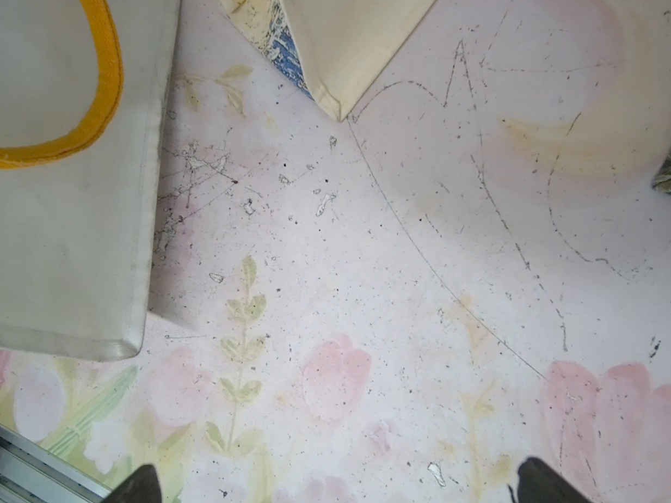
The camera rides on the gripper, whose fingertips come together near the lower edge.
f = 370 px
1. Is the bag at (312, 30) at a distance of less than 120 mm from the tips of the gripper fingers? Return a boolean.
false
